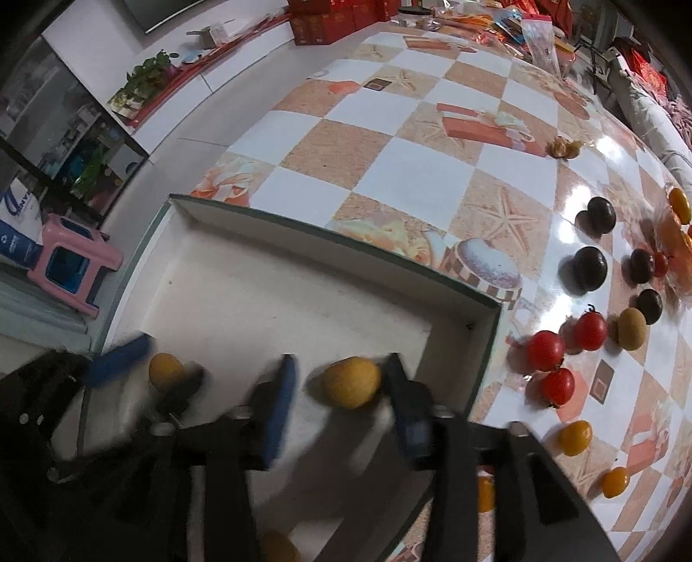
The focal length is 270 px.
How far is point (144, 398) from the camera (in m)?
0.14
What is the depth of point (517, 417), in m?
0.11
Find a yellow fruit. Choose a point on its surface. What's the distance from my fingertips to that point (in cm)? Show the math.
Where the fingertips would meet: at (342, 368), depth ≈ 12.9 cm
Yellow fruit: at (351, 381), depth ≈ 10.8 cm
Ahead = object depth − fingertip depth = 10.8 − 12.9 = -2.1 cm
Right of the fingertips ≈ 0.4 cm
Down from the fingertips ≈ 0.0 cm
Distance = √(ahead² + right² + down²) = √((-2.1)² + 0.4² + 0.0²) = 2.1 cm
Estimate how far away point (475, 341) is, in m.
0.11
